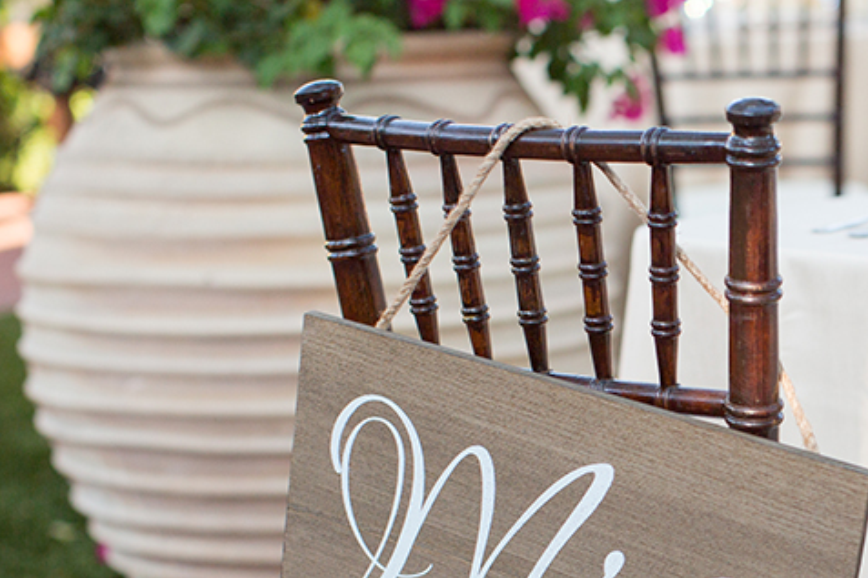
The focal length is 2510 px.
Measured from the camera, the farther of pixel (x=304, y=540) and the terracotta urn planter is the terracotta urn planter.
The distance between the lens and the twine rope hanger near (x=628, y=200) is 1.91 m.
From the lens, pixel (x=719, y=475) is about 1.89 m away.
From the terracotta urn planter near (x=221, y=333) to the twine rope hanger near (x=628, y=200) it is 1.72 m.
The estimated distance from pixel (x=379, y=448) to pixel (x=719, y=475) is 0.33 m.
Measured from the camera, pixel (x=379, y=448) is 2.05 m away.
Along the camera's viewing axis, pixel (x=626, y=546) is 1.94 m out.
